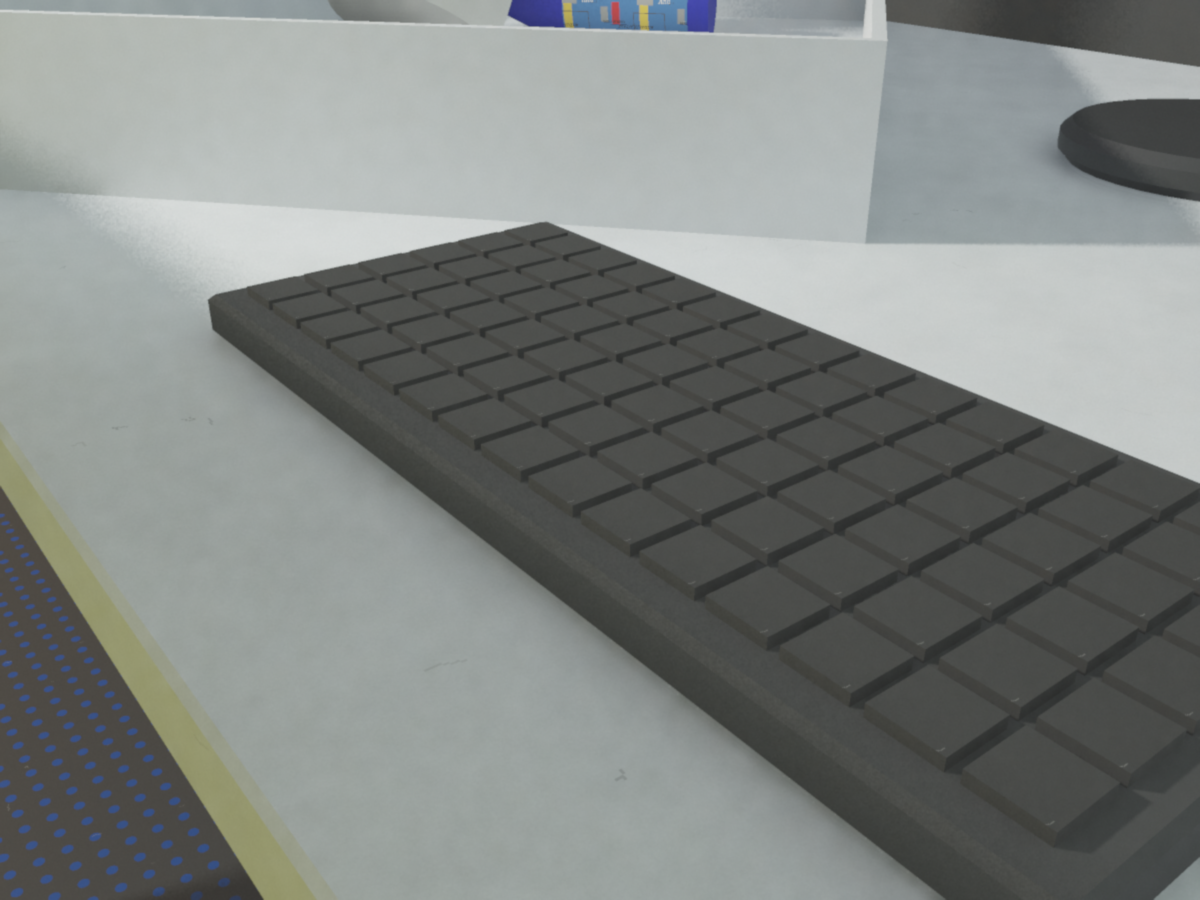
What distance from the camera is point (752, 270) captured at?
16.81 inches

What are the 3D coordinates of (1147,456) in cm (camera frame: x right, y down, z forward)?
(14.0, 0.2, 30.0)

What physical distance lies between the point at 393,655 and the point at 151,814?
125.1 centimetres

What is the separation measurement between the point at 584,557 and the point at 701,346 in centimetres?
10.5

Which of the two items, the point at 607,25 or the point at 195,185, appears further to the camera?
the point at 607,25

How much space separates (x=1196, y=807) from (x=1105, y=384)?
0.19m

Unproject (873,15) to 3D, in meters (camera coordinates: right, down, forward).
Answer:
(0.111, -0.177, 0.478)

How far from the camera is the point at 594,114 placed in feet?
1.49

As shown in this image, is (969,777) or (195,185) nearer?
(969,777)

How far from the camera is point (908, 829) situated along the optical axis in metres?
0.17

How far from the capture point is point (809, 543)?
0.774 ft

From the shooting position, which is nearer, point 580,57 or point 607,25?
point 580,57

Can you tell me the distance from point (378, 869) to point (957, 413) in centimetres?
17.8

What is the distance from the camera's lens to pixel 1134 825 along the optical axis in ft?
0.56

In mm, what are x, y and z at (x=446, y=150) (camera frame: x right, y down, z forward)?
(-62, -120, 472)

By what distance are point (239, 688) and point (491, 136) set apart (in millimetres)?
300

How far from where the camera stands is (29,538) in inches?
72.58

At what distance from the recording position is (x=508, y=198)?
0.48 metres

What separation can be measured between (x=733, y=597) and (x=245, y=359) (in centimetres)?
19.9

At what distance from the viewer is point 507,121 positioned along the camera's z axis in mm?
461

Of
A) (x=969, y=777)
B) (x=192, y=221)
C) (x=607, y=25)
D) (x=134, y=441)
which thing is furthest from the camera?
(x=607, y=25)

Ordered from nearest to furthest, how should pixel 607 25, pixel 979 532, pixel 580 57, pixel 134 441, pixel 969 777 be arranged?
pixel 969 777, pixel 979 532, pixel 134 441, pixel 580 57, pixel 607 25

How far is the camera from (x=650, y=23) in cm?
85.3
